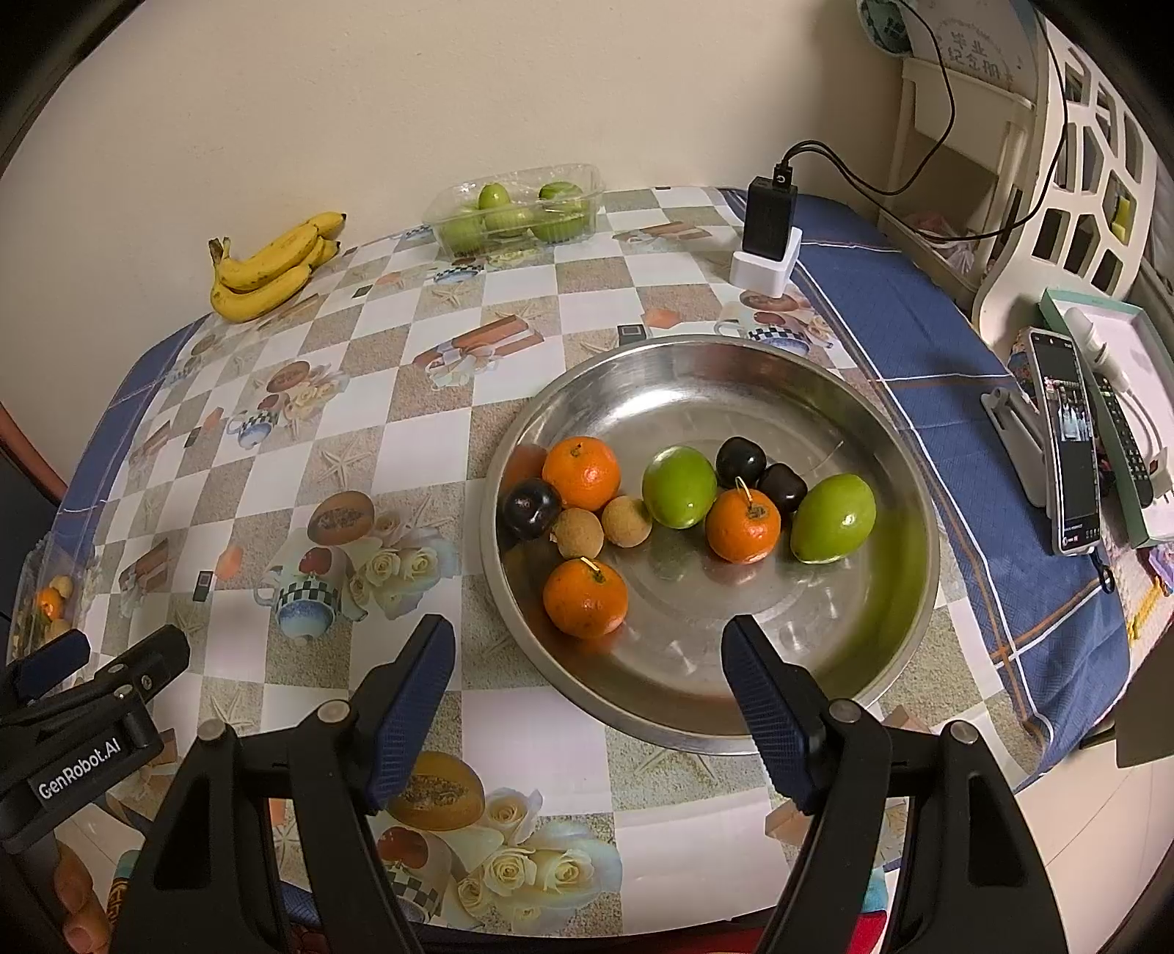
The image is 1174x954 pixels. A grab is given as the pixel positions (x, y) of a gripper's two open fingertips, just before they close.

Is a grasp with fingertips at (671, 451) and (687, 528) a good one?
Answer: No

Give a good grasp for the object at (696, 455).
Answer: [[620, 501], [728, 518]]

